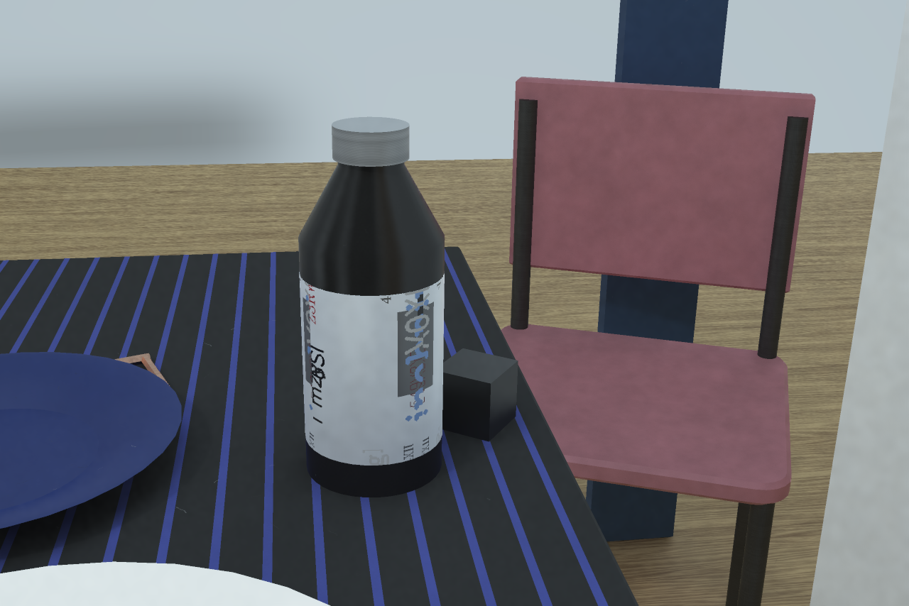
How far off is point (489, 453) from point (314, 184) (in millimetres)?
3927

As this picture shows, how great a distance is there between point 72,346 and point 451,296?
22.1 cm

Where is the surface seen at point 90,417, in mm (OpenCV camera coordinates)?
(-166, 52, 492)

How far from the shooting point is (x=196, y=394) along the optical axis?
0.529 m

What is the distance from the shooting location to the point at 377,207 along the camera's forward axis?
0.408 metres

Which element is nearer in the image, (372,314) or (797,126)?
(372,314)

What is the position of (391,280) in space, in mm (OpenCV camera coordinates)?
(-24, -8, 409)

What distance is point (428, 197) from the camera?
416.1 cm

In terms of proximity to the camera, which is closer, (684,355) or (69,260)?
(69,260)

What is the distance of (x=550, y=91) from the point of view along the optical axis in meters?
1.569

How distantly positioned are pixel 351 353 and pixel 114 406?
14.0cm

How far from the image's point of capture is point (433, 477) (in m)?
0.456

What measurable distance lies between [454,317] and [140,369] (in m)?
0.191

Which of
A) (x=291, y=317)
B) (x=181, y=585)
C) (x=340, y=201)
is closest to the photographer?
(x=181, y=585)

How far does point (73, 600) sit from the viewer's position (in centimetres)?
35.0

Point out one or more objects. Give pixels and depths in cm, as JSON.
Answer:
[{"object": "bottle", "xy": [372, 318], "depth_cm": 41.3}]

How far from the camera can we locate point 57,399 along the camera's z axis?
505 millimetres

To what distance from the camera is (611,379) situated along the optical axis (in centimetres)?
152.7
